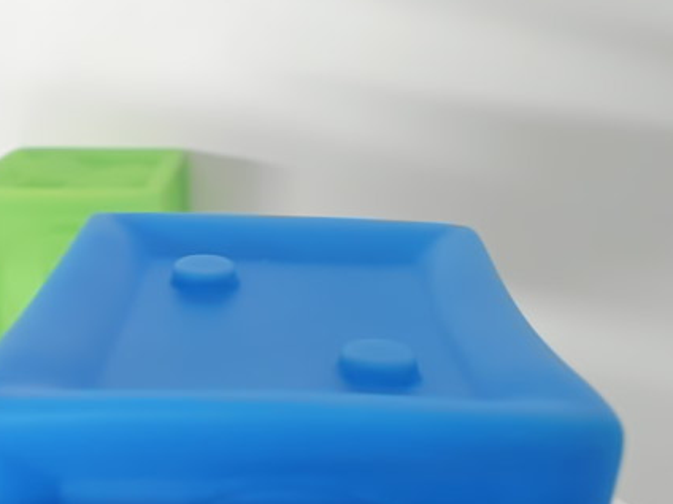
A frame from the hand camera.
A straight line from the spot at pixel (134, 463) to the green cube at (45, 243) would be 154 mm long.
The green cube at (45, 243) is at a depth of 209 mm.
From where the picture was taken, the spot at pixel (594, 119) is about 257 mm away.
